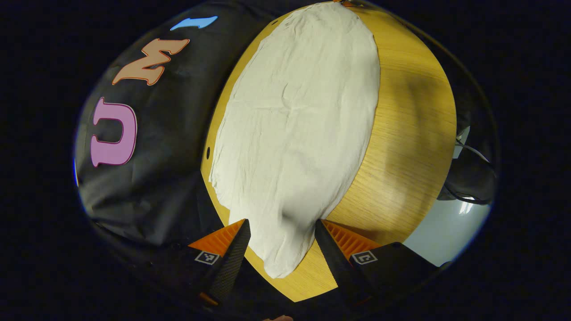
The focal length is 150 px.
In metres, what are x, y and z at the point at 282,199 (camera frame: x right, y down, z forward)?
(-0.004, 0.051, 0.168)

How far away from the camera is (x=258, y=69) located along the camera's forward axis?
26.3cm

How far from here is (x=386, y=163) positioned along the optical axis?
92mm

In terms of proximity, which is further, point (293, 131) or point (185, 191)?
point (185, 191)

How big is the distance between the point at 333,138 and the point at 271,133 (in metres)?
0.099

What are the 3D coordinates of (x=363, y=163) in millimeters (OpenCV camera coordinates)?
(65, 1, 107)

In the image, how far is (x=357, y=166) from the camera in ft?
0.358

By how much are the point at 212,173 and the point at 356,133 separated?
1.389 ft

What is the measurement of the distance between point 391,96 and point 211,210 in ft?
2.452

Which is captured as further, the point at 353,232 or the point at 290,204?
the point at 290,204

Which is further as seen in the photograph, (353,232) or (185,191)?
(185,191)

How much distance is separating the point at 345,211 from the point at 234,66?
0.761 m

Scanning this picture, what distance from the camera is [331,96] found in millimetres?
128

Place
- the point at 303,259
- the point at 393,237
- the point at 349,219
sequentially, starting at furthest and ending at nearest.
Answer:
1. the point at 303,259
2. the point at 349,219
3. the point at 393,237

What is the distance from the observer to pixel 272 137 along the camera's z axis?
0.194 m

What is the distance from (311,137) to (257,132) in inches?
4.31

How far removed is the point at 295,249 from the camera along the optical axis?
14.3 cm

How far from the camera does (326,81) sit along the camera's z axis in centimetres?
13.2

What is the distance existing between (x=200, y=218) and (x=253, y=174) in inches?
22.36

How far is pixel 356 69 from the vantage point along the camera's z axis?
0.105 meters

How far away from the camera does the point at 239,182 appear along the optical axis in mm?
256

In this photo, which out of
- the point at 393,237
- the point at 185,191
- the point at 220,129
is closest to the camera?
the point at 393,237

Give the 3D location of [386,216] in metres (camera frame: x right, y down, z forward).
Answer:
(0.081, 0.048, 0.086)
